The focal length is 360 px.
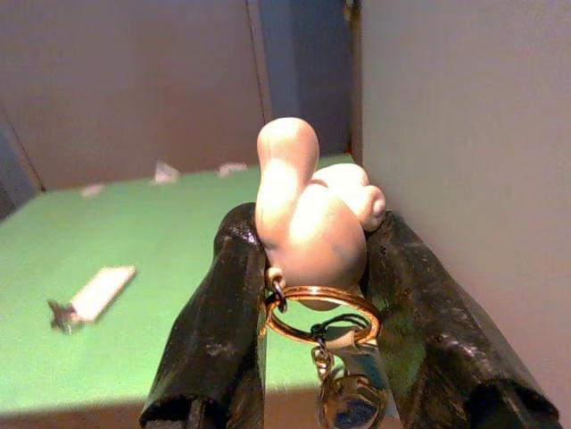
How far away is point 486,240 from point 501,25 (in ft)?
0.48

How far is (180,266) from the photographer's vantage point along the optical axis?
0.41m

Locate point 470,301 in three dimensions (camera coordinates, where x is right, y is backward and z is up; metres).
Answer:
(0.033, -0.063, -0.015)

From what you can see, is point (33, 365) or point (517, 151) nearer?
point (517, 151)

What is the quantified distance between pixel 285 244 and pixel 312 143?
0.02m

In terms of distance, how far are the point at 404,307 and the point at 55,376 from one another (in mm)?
334

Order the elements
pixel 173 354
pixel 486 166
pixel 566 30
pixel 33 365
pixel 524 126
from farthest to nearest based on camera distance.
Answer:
pixel 33 365
pixel 486 166
pixel 524 126
pixel 566 30
pixel 173 354

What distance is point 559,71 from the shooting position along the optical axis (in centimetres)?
18.6

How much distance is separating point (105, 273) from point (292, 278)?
15.44 inches

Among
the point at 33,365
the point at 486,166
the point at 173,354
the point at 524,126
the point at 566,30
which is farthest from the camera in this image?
the point at 33,365

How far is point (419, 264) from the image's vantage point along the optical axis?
0.07 meters

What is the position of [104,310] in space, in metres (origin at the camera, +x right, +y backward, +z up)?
(-0.180, -0.358, -0.096)

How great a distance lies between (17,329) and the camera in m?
0.35

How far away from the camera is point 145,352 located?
305 mm

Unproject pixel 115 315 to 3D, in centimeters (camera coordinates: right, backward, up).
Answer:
(-16.6, -35.1, -9.9)

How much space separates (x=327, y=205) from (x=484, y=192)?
0.24m

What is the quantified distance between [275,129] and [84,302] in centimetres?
37.3

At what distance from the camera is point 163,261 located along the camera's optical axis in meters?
0.42

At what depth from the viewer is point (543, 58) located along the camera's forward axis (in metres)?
0.20

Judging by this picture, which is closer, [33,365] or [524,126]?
[524,126]

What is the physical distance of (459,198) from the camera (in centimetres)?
30.5

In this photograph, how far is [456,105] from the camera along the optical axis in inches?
11.27

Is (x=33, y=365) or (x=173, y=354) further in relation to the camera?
(x=33, y=365)
